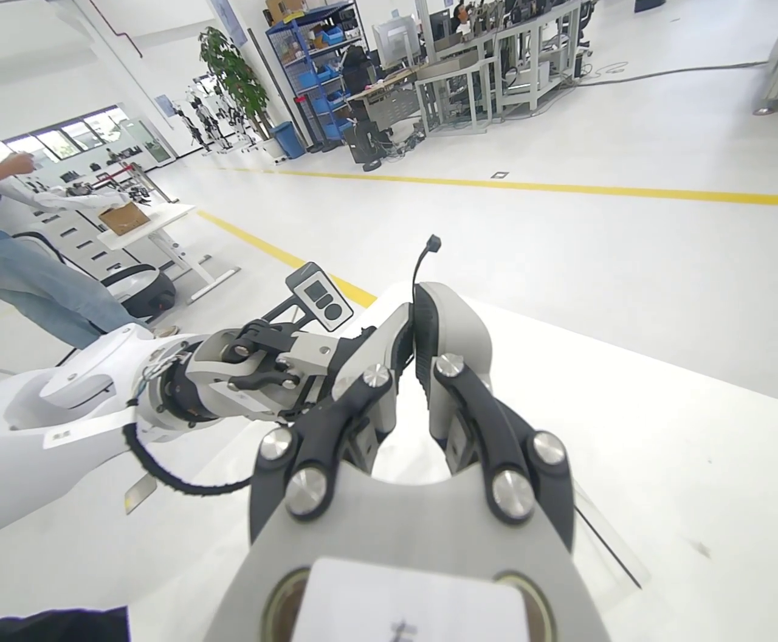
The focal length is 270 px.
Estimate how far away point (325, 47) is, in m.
3.962
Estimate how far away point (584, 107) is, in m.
2.831
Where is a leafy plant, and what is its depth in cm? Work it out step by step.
Pixel: (222, 59)
Opposite edges: (224, 89), (251, 69)
Span in the image = √((251 - 224)² + (89 - 69)²) = 34 px
Physical span ≈ 52.3 cm
Depth = focal length × physical span / span in the image = 270 × 52.3 / 34 = 415.3 cm
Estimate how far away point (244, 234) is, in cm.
304.3
